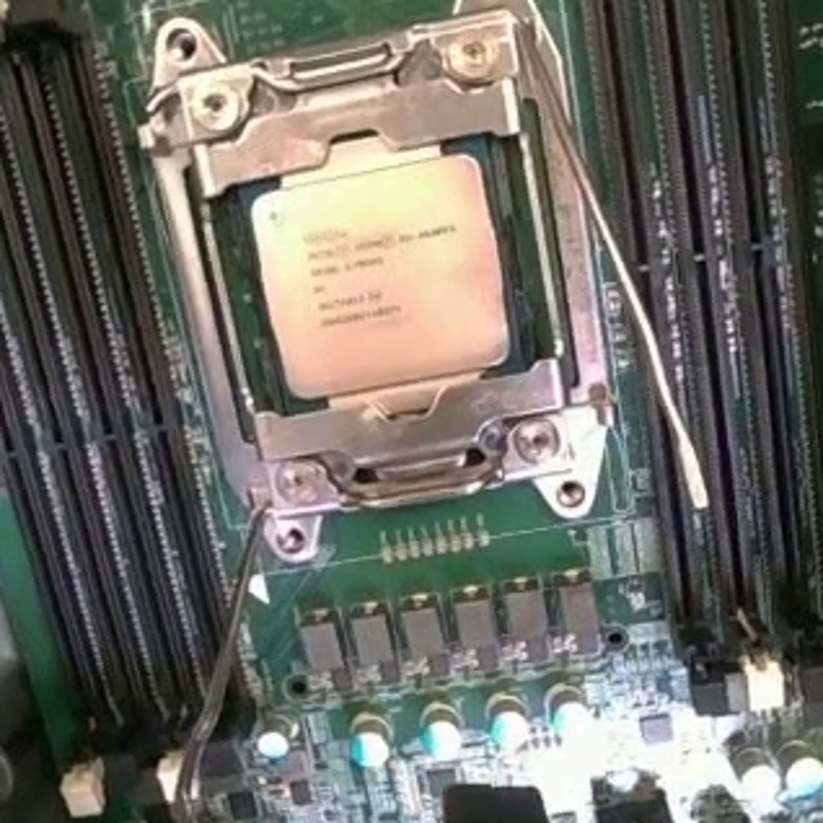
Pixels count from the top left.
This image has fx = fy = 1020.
Operator: Vertically in the image, from the green circuit board at x=446, y=583 to the cpu: up or down?
Robot: Up.
Operator: Is the cpu wider than a width of 4 in?
Robot: No.
